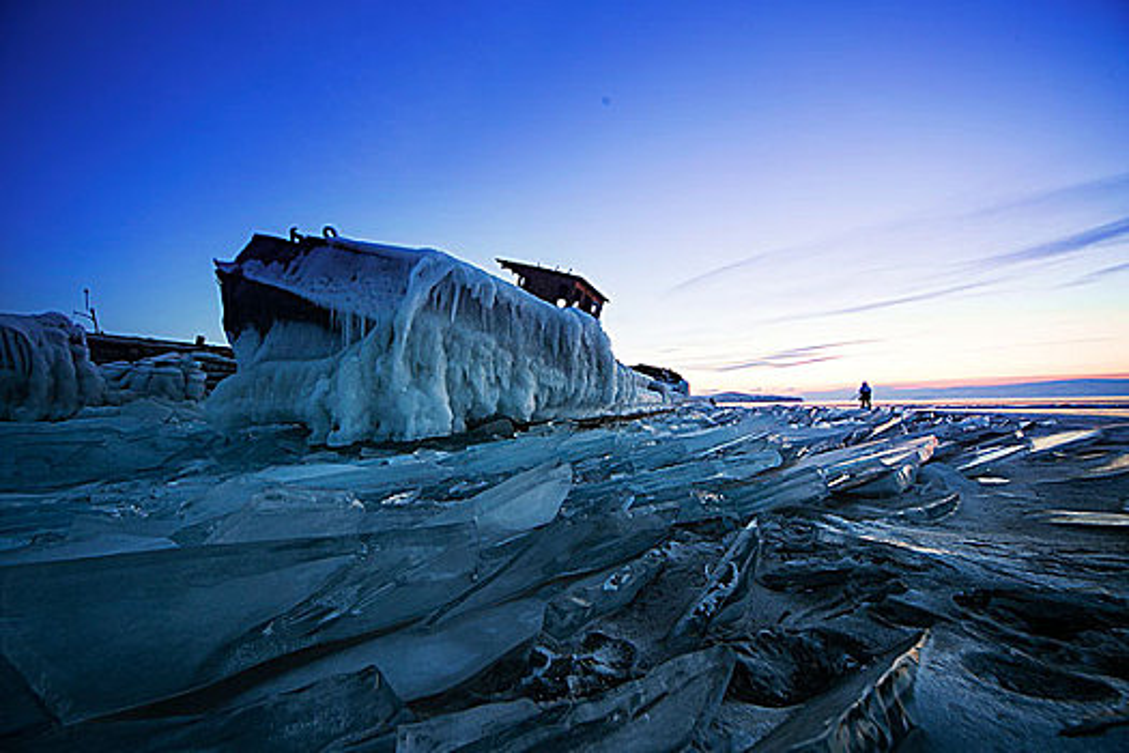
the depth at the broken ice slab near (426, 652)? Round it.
Approximately 1.11 m

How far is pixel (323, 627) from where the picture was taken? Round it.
Approximately 1.12 m

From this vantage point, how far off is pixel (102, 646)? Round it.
Approximately 1.05 m

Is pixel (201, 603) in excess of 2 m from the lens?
No

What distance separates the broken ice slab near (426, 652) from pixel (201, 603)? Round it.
Approximately 0.50 m

